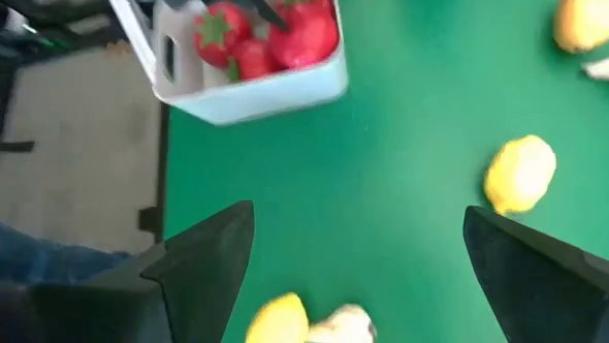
If the gripper slid straight sideways into the yellow lemon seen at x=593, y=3, which side of the yellow lemon, as the camera sees it, would not take the hit, left or right?
A. left
B. right
Answer:
B
Which direction in the camera image, right or left, would you advise sending the gripper so it ends up nearer the yellow lemon?
A. left
B. right
Answer:
B
